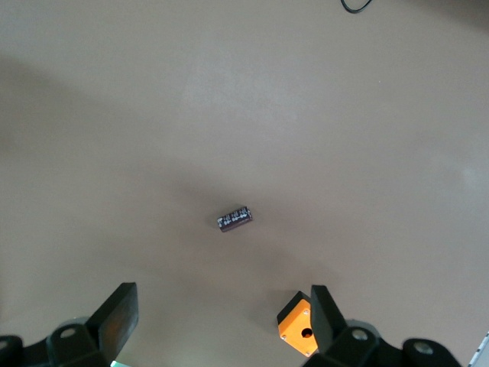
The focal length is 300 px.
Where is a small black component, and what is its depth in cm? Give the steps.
Position in the image: (228, 222)
Edge pixels: (219, 226), (250, 212)
Apparent size = sqrt((250 - 219)^2 + (226 - 212)^2) = 34 px
Physical size ≈ 6.3 cm
Depth = focal length * physical size / apparent size = 300 * 6.3 / 34 = 55.6 cm
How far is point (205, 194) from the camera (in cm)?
56.9
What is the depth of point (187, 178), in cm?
56.3
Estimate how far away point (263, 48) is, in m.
0.53
